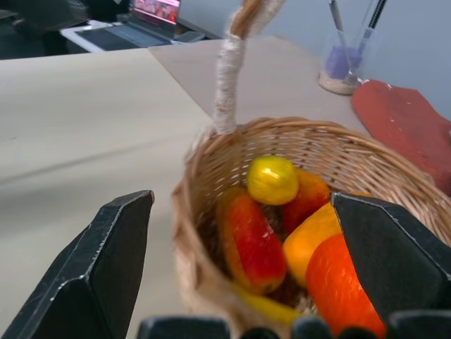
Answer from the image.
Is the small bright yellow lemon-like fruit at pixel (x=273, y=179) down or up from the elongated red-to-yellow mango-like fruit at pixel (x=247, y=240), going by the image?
up
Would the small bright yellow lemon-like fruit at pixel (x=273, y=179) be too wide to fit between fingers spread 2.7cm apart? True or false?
True
